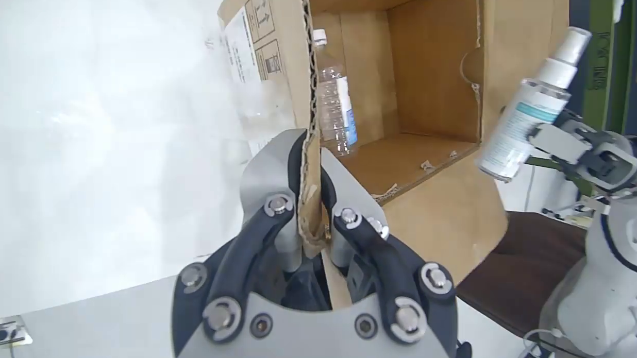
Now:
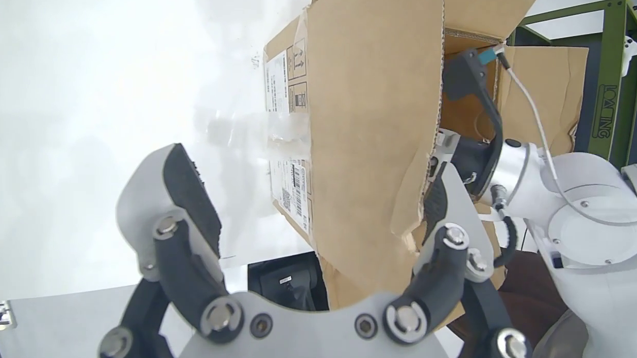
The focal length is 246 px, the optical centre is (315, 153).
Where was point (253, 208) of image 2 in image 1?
[232, 198]
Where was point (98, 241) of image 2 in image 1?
[71, 249]
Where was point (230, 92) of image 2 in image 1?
[187, 78]
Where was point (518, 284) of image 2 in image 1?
[522, 244]
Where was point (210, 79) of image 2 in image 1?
[162, 65]
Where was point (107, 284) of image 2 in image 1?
[89, 292]
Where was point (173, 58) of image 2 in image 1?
[119, 48]
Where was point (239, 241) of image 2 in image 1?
[222, 234]
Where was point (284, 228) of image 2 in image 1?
hidden
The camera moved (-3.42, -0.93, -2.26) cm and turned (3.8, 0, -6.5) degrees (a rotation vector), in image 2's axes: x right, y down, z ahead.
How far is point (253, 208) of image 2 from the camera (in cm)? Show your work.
In image 1: (232, 198)
Lens distortion: small
Without the rotation = (232, 198) rotated by (-3.8, 0, 6.5) degrees = (225, 205)
Parallax in x = 225 − 253 = -28 px
Pixels from centre = 225 − 315 = -90 px
Depth = (focal length × move right − pixels from centre × move ahead) ÷ parallax = (246 × (-3.42) − (-90) × (-2.26)) ÷ (-28) = (-841.32 − 203.4) ÷ (-28) = -1044.72 ÷ (-28) = 37.3 cm
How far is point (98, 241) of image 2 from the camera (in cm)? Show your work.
In image 1: (71, 249)
Lens distortion: too large to triangulate
Estimated depth ≈ 28.9 cm
